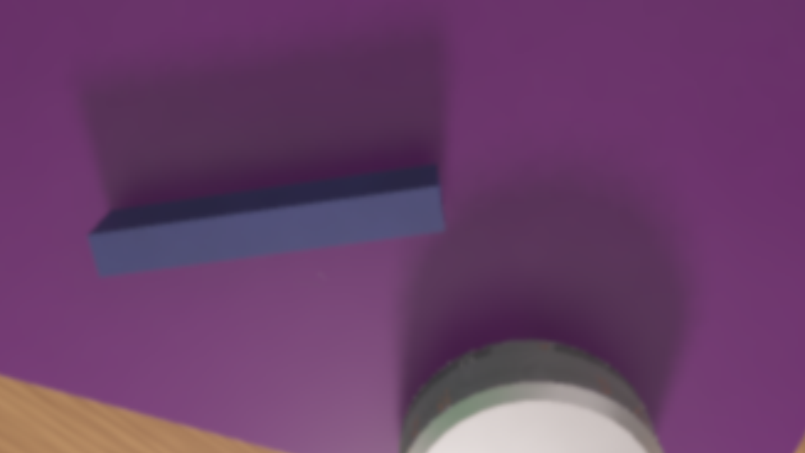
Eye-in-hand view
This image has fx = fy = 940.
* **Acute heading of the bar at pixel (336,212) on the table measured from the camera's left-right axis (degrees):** 9
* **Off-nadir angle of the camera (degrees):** 21
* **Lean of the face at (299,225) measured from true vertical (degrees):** 90
